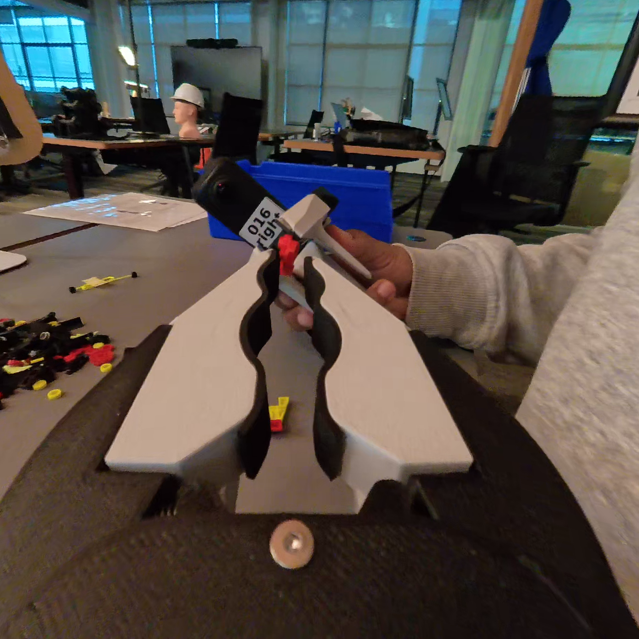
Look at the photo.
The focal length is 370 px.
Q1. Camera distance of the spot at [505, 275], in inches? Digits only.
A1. 12.5

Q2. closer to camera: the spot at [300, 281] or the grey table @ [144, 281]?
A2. spot at [300, 281]

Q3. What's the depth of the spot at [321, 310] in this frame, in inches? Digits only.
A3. 4.1

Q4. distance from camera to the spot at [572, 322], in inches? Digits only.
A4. 8.8

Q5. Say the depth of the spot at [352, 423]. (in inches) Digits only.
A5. 2.9

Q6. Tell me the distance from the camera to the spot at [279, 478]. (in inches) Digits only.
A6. 8.3

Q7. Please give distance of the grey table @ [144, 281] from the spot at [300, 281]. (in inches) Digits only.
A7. 10.9

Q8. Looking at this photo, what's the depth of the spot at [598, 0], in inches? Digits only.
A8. 172.8

